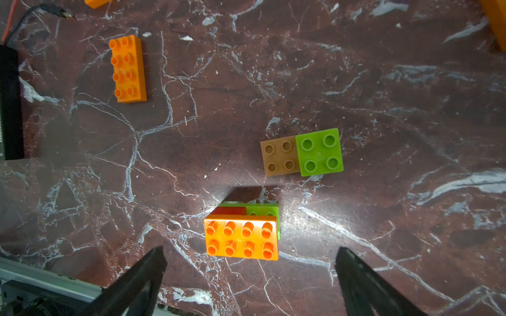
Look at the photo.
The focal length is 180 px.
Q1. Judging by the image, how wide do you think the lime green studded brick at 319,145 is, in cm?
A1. 3.2

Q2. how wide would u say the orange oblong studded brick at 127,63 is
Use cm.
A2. 3.5

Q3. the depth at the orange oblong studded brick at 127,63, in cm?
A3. 19.0

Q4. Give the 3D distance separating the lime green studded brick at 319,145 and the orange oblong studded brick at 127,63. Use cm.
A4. 20.9

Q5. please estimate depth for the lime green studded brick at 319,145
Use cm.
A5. 13.9

